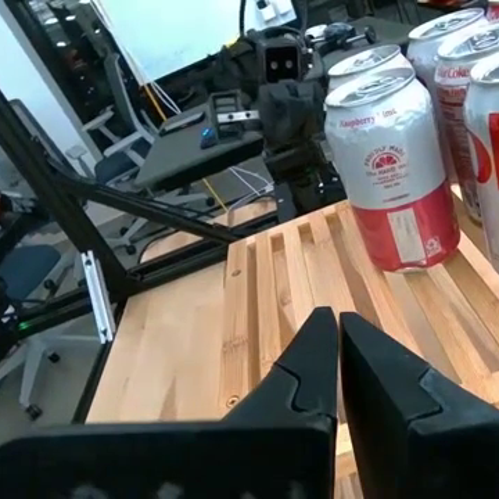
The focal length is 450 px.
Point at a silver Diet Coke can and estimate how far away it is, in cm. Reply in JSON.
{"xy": [380, 57], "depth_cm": 31.7}
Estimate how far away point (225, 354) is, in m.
0.311
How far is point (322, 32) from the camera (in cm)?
126.7
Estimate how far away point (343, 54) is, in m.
1.077
